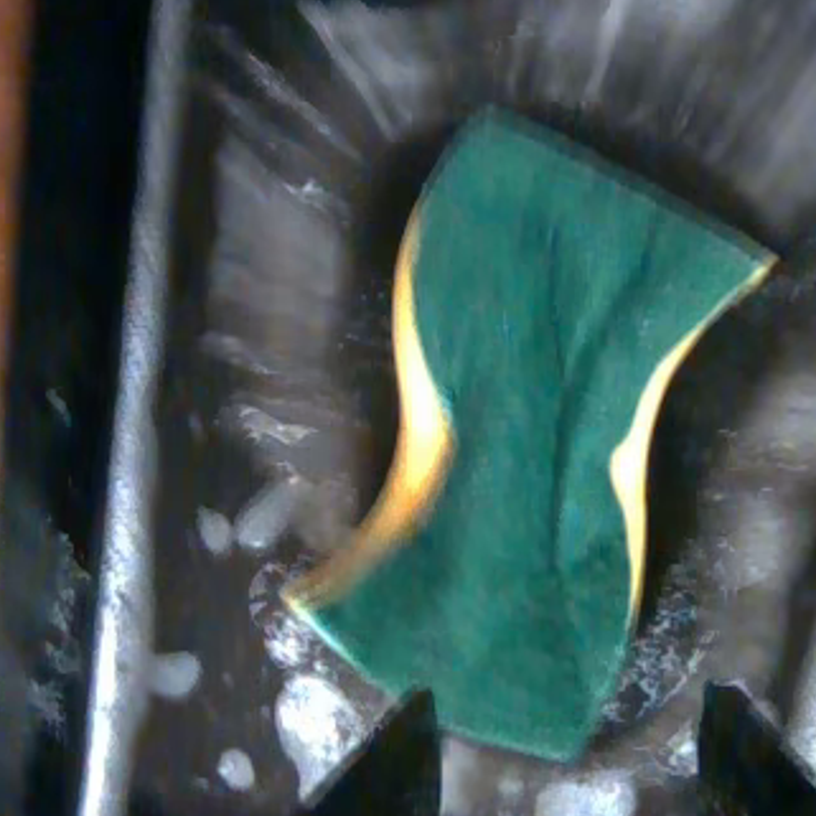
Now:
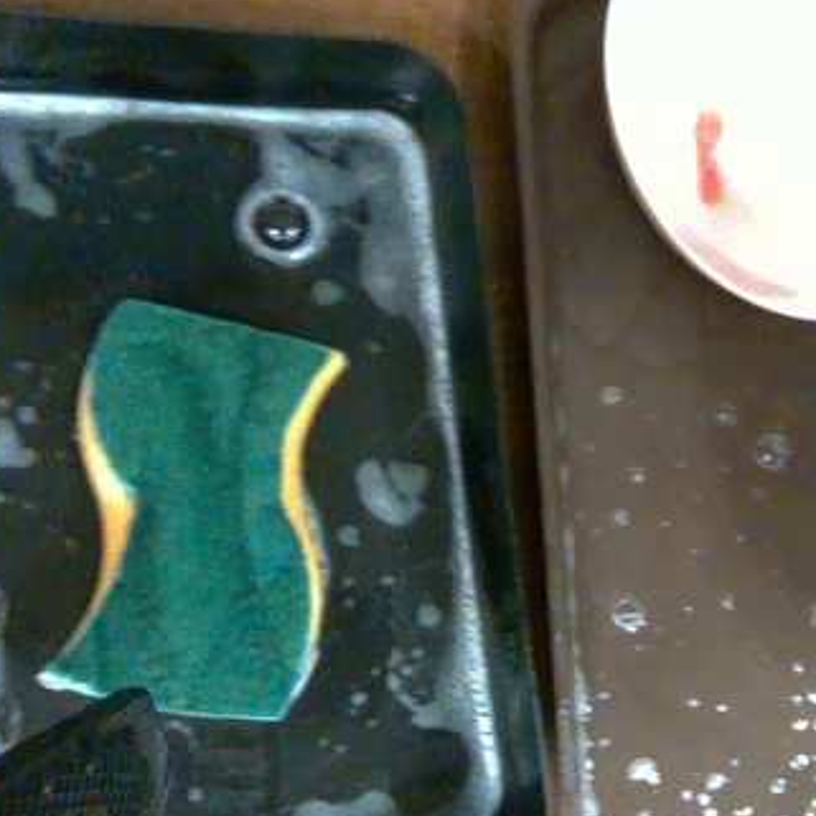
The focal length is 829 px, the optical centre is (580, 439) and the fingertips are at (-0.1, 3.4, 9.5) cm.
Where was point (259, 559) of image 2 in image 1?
[570, 530]
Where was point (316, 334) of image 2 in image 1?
[728, 232]
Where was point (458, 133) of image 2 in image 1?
out of view
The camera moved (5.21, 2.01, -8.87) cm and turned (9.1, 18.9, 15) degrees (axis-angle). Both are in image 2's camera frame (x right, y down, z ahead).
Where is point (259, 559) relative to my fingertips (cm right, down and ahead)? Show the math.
Same point in image 1: (570, 530)
Lens distortion: small
Without the rotation = (570, 530) rotated by (-9.1, -18.9, -15) degrees = (328, 713)
Disparity in y = 713 − 559 = 154 px
Pixels from centre = 713 − 439 = 274 px
Depth = (focal length × move down − pixels from centre × move ahead) ÷ disparity = (829 × 2.01 − 274 × (-8.87)) ÷ 154 = (1666.29 − (-2430.38)) ÷ 154 = 4096.67 ÷ 154 = 26.6 cm
Right of the camera = (x − centre x) × depth ÷ focal length = (259 − 580) × 26.6 ÷ 829 = -10.3 cm
Down from the camera = (y − centre y) × depth ÷ focal length = (559 − 439) × 26.6 ÷ 829 = 3.9 cm
Offset = (right, down, depth) − fingertips = (-10.3, 3.9, 26.6) − (-0.1, 3.4, 9.5) = (-10.2, 0.5, 17.1) cm
Between the fingers? no
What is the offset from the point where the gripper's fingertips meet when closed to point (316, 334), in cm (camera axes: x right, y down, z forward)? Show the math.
Same point in image 1: (728, 232)
Lens distortion: small
Without the rotation = (728, 232) rotated by (-9.1, -18.9, -15) degrees = (414, 372)
Disparity in x = 414 − 316 = 98 px
Pixels from centre = 414 − 580 = -166 px
Depth = (focal length × move right − pixels from centre × move ahead) ÷ disparity = (829 × 5.21 − (-166) × (-8.87)) ÷ 98 = (4319.09 − 1472.42) ÷ 98 = 2846.67 ÷ 98 = 29.0 cm
Right of the camera = (x − centre x) × depth ÷ focal length = (316 − 580) × 29.0 ÷ 829 = -9.2 cm
Down from the camera = (y − centre y) × depth ÷ focal length = (334 − 439) × 29.0 ÷ 829 = -3.7 cm
Offset = (right, down, depth) − fingertips = (-9.2, -3.7, 29.0) − (-0.1, 3.4, 9.5) = (-9.1, -7.1, 19.5) cm
Between the fingers? no
